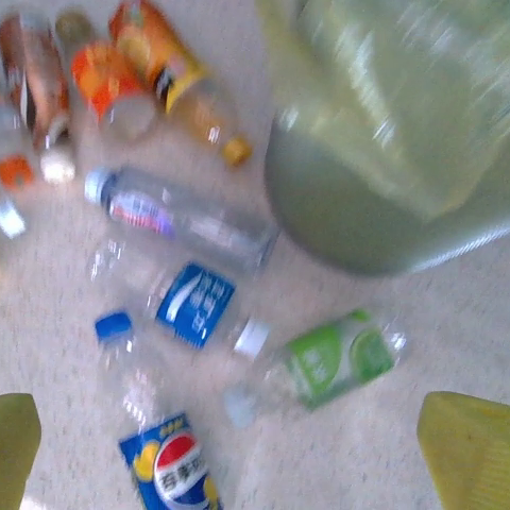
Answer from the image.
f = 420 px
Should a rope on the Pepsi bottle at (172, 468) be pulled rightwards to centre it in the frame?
yes
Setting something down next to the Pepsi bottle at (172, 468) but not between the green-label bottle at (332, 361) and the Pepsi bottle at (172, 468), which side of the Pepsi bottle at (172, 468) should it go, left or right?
left
